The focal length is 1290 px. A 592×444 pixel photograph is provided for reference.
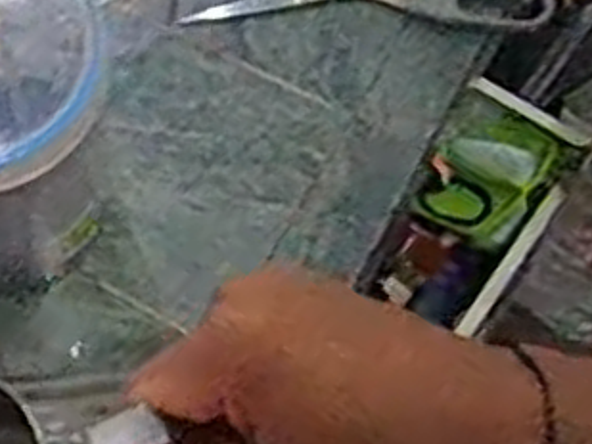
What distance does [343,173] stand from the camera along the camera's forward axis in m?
0.687

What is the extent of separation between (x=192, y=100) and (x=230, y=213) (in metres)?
0.072

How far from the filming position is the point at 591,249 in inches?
63.64

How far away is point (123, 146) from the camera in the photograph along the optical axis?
26.61 inches

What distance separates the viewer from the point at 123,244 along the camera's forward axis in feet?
2.145

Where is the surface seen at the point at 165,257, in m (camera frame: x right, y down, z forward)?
(-0.066, 0.018, 0.655)

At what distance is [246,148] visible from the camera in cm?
68.9

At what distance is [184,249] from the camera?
656 mm

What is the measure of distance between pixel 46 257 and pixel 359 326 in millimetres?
300

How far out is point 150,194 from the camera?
66.7 centimetres

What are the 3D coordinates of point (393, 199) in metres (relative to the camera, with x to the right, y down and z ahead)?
(0.050, -0.012, 0.689)

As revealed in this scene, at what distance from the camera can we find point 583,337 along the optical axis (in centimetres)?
172.6

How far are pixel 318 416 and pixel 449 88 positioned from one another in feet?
1.235

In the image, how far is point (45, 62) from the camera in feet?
1.721

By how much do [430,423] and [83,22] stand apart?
24.6 cm

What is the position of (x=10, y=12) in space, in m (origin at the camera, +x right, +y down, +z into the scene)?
(-0.120, -0.088, 0.528)
